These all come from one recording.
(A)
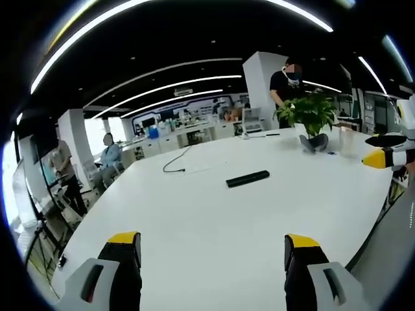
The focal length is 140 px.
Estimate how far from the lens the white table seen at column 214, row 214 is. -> 0.33 m
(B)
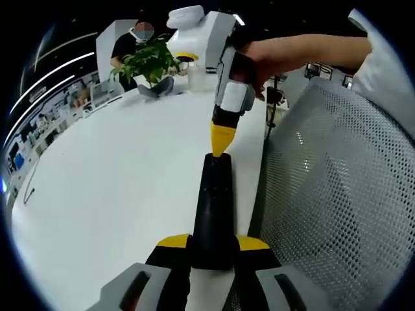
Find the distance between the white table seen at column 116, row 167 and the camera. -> 0.20 m
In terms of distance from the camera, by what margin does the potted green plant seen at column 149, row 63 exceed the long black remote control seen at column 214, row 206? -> 0.31 m
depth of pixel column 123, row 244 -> 0.11 m
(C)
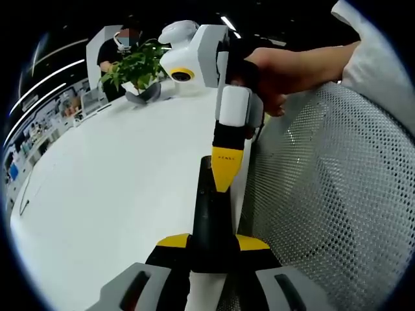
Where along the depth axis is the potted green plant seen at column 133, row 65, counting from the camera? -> 0.40 m
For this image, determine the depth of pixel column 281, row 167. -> 0.16 m
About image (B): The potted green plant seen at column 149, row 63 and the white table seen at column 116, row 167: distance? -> 0.54 m
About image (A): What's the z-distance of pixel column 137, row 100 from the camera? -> 4.35 m
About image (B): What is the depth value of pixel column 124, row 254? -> 0.10 m
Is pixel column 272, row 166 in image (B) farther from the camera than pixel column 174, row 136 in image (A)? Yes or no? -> No
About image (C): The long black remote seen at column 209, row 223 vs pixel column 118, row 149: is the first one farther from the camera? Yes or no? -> No
